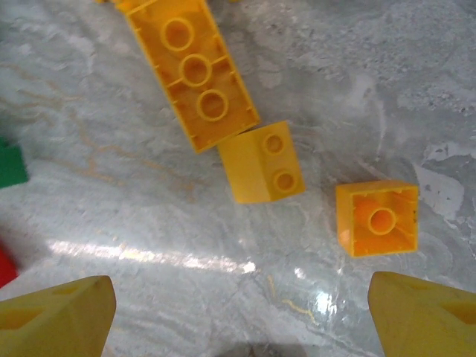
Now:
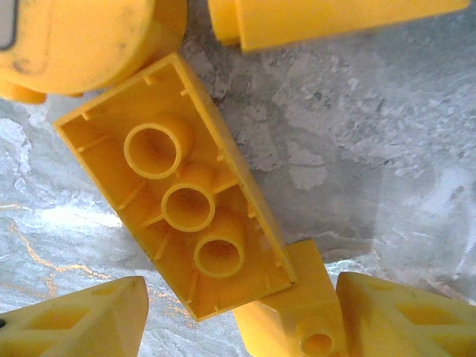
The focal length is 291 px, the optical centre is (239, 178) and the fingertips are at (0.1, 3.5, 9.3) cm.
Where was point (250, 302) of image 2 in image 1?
[231, 138]
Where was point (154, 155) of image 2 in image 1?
[177, 38]
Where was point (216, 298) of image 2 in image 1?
[210, 136]
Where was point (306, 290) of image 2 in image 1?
[267, 125]
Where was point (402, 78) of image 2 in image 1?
[322, 16]
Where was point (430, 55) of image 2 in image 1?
[337, 3]
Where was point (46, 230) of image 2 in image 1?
[95, 117]
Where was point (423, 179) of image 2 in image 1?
[344, 82]
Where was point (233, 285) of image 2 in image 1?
[221, 130]
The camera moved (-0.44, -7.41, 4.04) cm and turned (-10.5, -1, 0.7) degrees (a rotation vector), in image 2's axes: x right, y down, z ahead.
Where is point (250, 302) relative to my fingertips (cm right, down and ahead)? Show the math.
Match in image 1: (231, 138)
Lens distortion: small
Corrected for the turn = (231, 138) rotated by (10.5, 1, -0.7) degrees = (235, 82)
Disparity in y = 82 - 302 = -220 px
Pixels from centre = 82 - 178 = -96 px
Depth = (focal length × move down - pixels from centre × move ahead) / disparity = (291 × (-7.41) - (-96) × 4.04) / (-220) = (-2156.31 - (-387.84)) / (-220) = -1768.47 / (-220) = 8.0 cm
Right of the camera = (x - centre x) × depth / focal length = (250 - 239) × 8.0 / 291 = 0.3 cm
Down from the camera = (y - centre y) × depth / focal length = (302 - 178) × 8.0 / 291 = 3.4 cm
Offset = (right, down, depth) - fingertips = (0.3, 3.4, 8.0) - (0.1, 3.5, 9.3) = (0.2, -0.1, -1.3) cm
Between the fingers? yes
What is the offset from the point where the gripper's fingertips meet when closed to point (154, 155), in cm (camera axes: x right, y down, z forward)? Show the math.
Match in image 1: (177, 38)
Lens distortion: small
Corrected for the turn = (177, 38) rotated by (10.5, 1, -0.7) degrees = (173, -33)
Disparity in y = -33 - 155 = -188 px
Pixels from centre = -33 - 178 = -211 px
Depth = (focal length × move down - pixels from centre × move ahead) / disparity = (291 × (-7.41) - (-211) × 4.04) / (-188) = (-2156.31 - (-852.44)) / (-188) = -1303.87 / (-188) = 6.9 cm
Right of the camera = (x - centre x) × depth / focal length = (154 - 239) × 6.9 / 291 = -2.0 cm
Down from the camera = (y - centre y) × depth / focal length = (155 - 178) × 6.9 / 291 = -0.5 cm
Offset = (right, down, depth) - fingertips = (-2.0, -0.5, 6.9) - (0.1, 3.5, 9.3) = (-2.1, -4.0, -2.4) cm
Between the fingers? no
